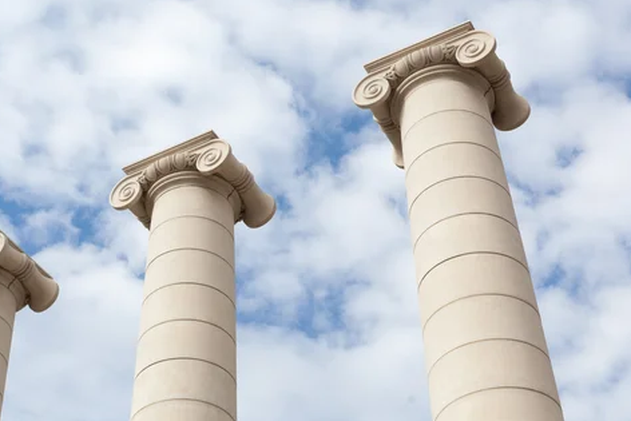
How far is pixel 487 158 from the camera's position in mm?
49792

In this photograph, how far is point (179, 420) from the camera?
169 feet

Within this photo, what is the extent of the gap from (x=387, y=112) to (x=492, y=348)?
17.8 meters

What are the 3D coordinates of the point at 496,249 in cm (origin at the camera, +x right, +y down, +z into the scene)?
(762, 163, 4540)

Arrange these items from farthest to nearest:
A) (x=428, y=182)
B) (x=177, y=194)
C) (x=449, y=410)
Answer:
(x=177, y=194) → (x=428, y=182) → (x=449, y=410)

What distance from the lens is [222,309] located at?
187 feet

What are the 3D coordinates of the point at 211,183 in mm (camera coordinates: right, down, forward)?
(-6084, -1571, 62856)

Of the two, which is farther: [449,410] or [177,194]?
[177,194]

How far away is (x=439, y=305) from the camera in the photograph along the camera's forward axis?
4449 cm

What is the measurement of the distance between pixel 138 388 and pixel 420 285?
55.2 ft

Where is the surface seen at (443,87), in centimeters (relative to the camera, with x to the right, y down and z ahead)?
(626, -604, 5293)

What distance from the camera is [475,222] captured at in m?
46.3

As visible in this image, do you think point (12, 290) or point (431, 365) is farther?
point (12, 290)

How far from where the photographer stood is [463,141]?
164ft

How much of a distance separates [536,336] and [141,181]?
28.8 m

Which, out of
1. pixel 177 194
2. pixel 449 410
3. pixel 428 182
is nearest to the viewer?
pixel 449 410

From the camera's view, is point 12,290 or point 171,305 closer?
point 171,305

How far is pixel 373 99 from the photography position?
54948mm

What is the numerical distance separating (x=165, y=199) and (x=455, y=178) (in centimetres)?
2059

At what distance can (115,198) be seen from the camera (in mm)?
64289

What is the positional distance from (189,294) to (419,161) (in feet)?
48.2

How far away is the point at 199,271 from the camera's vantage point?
57684mm

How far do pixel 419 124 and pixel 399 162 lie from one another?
861cm
